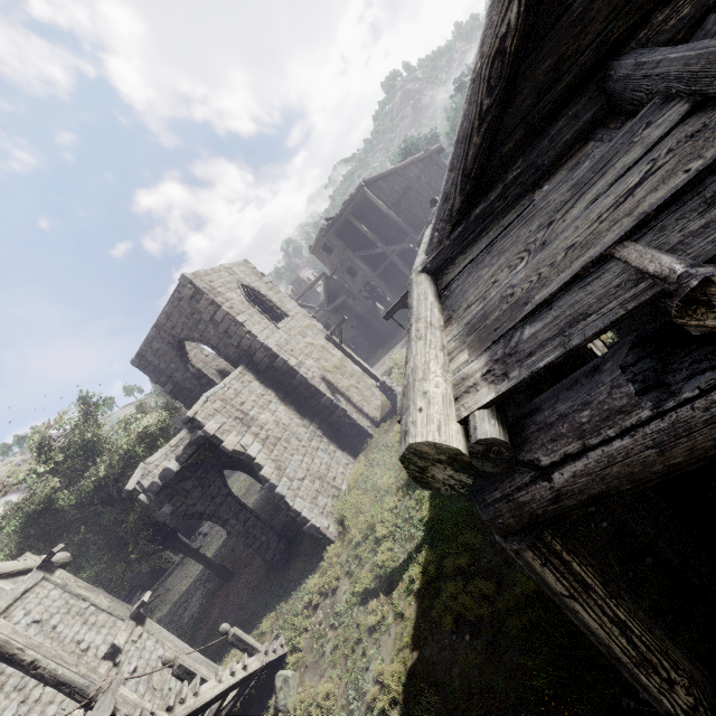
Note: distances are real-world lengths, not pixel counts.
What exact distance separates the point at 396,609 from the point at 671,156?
9.86m

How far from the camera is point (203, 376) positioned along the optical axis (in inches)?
701

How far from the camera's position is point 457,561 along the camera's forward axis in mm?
8164

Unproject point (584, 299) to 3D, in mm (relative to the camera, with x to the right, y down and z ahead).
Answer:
(1146, -297, 1811)

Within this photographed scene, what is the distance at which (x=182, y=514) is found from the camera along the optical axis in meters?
13.2

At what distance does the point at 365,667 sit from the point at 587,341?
9565 millimetres

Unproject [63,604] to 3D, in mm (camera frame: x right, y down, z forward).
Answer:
(-7964, 6665, 9672)

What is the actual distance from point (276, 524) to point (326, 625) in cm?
822

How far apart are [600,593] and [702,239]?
2062mm

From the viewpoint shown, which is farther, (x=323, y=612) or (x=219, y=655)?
(x=219, y=655)

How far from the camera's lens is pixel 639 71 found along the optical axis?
228cm

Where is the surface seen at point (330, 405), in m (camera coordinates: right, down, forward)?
(-1.30, 2.25, 16.97)

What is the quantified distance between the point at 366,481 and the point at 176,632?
13.4 meters

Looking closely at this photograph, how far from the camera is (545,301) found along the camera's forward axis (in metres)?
2.03

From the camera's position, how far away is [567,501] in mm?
1816

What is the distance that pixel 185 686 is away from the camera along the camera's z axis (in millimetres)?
7129

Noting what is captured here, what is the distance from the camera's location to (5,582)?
30.1 feet

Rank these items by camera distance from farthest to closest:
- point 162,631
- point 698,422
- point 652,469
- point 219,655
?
point 219,655 → point 162,631 → point 652,469 → point 698,422

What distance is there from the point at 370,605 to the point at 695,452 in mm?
9920

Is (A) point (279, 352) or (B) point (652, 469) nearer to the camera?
(B) point (652, 469)

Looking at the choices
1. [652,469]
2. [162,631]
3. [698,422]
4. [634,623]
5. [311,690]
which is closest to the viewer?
[698,422]

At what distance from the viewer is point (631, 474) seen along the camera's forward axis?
5.32 feet

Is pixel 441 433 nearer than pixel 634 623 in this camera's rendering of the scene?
Yes
